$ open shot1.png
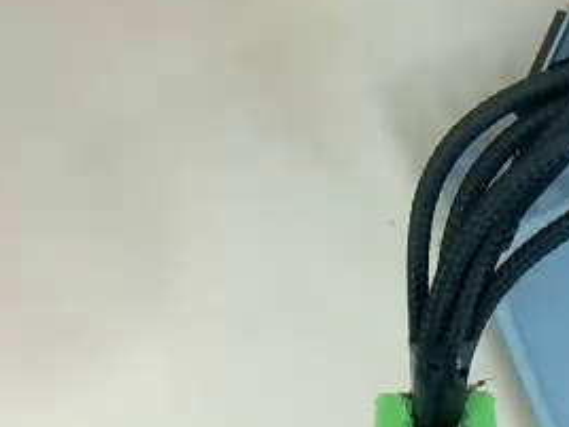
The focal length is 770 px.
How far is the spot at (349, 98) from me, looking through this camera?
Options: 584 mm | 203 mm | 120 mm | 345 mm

345 mm

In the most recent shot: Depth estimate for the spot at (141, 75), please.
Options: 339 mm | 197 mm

339 mm

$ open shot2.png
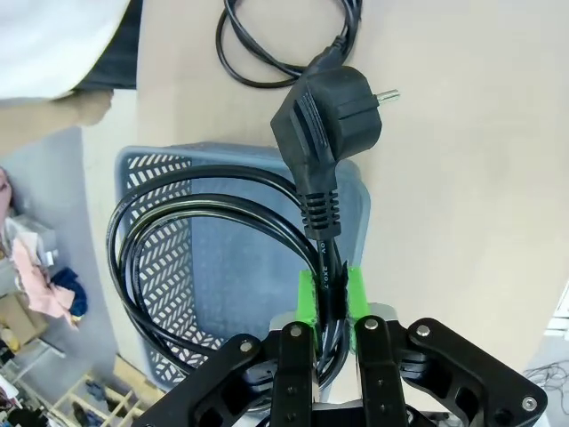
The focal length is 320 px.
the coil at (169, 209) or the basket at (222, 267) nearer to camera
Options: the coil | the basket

the coil

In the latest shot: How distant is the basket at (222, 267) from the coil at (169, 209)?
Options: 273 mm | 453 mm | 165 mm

273 mm

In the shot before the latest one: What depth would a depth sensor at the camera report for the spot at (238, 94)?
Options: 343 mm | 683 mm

343 mm

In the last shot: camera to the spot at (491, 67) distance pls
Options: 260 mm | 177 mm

260 mm

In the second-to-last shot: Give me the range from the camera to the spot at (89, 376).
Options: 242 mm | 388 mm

388 mm

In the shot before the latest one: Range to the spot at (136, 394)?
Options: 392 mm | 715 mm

392 mm

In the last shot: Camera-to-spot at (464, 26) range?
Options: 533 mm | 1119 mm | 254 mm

254 mm

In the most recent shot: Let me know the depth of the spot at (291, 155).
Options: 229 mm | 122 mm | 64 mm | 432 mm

122 mm

